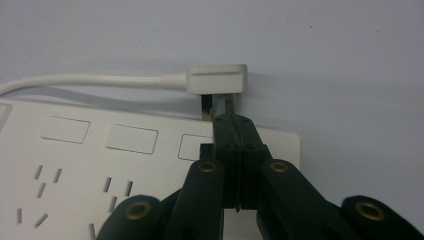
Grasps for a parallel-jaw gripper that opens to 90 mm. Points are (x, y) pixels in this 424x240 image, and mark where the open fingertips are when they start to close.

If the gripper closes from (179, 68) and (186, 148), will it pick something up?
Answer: No

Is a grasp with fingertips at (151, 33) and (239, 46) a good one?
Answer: No

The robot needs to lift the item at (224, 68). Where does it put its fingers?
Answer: [[172, 84], [273, 109]]

